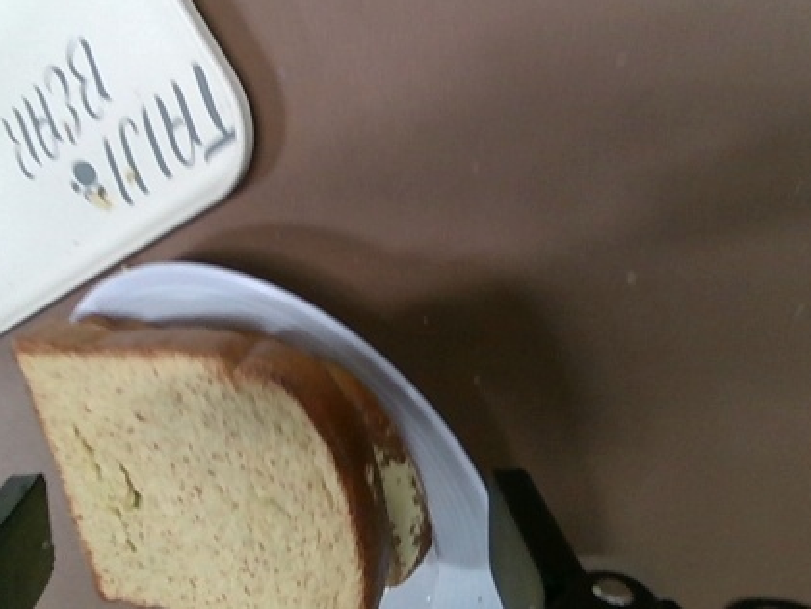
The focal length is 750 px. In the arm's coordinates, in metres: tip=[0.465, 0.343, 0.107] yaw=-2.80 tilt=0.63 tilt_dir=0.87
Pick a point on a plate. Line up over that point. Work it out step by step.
Plate: at (438, 592)
Going straight down, the gripper lands at: (460, 273)
Offset right in the picture ≈ 0.010 m, after correcting for the viewing angle (in raw pixels, the point is left of the landing spot)
Offset up in the picture ≈ -0.117 m
Picture right, in the arm's axes = (cos(yaw), sin(yaw)) = (cos(-2.80), sin(-2.80)) = (-0.942, -0.335)
Picture up, in the arm's axes = (-sin(yaw), cos(yaw)) = (0.335, -0.942)
Move = offset right · picture right + offset up · picture up = 0.010 · (-0.942, -0.335) + (-0.117) · (0.335, -0.942) = (-0.049, 0.107) m
Target = tip + move = (0.465, 0.343) + (-0.049, 0.107) = (0.416, 0.450) m
Length of the move = √((-0.049)² + 0.107²) = 0.118 m
Lined up to begin with (within 0.02 m)? 0.118 ≥ 0.02, so no
